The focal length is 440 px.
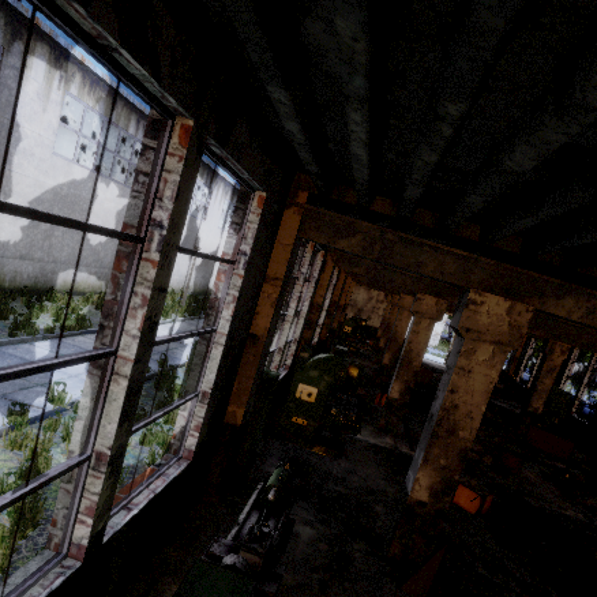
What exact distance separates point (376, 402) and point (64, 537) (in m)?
12.3

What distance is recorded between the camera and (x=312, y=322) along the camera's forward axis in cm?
1186

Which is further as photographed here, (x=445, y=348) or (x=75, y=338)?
(x=445, y=348)

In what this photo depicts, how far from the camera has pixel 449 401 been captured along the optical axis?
18.1 feet

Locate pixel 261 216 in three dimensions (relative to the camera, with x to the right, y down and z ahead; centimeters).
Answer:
(-40, -88, 490)

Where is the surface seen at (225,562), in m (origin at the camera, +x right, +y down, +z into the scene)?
(-0.48, 1.74, 2.74)

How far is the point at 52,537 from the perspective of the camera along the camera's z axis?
10.2ft

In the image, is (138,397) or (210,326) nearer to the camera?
(138,397)

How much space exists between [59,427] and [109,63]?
6.59 m

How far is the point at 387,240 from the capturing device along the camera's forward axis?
5.68m

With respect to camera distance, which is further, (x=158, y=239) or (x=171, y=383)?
(x=171, y=383)

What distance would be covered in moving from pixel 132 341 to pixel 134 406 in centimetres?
55

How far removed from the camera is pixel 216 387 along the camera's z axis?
16.8ft

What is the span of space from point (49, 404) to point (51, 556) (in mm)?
5441

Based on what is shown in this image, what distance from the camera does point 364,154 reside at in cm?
355

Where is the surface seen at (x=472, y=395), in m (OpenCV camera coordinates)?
(2.27, 1.27, 5.48)

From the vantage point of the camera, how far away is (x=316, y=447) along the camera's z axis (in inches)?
352

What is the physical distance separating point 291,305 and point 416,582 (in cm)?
574

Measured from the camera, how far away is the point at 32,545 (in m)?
4.53

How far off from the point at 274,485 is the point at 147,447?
13.6 ft

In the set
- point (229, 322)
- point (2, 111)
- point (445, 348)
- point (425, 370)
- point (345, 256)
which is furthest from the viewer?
point (445, 348)

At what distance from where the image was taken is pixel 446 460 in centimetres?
553

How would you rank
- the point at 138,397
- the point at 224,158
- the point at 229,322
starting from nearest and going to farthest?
the point at 138,397, the point at 224,158, the point at 229,322
